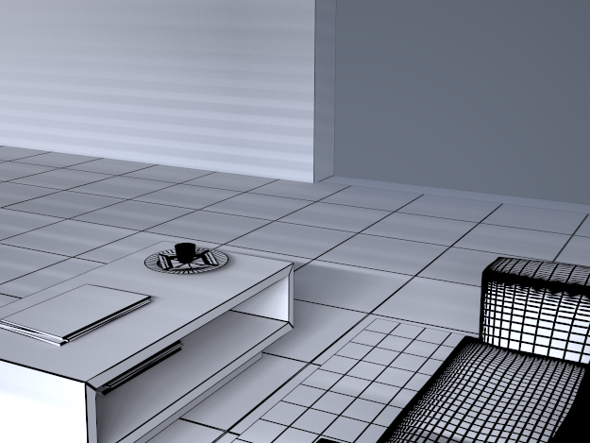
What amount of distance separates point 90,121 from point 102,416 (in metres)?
5.23

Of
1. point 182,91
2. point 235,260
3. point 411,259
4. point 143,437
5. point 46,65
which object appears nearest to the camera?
point 143,437

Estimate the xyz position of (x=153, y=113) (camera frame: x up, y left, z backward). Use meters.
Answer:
(0.93, 1.22, -7.19)

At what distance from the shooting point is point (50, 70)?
765cm

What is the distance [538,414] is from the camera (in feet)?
7.74

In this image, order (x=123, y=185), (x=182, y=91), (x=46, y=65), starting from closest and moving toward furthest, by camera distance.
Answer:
(x=123, y=185) < (x=182, y=91) < (x=46, y=65)

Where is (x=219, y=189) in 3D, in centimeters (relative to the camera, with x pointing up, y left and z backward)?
(25, 57, -638)

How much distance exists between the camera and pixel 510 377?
2583 mm

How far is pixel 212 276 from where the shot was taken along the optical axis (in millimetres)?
3240

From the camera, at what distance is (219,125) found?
689 centimetres

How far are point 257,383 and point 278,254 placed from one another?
1611 mm

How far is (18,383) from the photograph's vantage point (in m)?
2.52

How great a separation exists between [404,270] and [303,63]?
8.03ft

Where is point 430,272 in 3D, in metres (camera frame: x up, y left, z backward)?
(-0.27, -0.73, -4.49)

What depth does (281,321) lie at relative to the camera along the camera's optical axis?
344 centimetres

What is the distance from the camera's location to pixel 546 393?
2488 mm

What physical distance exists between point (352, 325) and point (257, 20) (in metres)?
3.45

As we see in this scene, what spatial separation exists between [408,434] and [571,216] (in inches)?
148

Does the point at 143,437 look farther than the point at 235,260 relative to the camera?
No

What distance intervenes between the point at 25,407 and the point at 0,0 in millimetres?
6149

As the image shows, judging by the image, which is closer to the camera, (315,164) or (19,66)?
(315,164)

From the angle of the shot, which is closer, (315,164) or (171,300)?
(171,300)

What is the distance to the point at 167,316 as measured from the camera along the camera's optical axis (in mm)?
2844
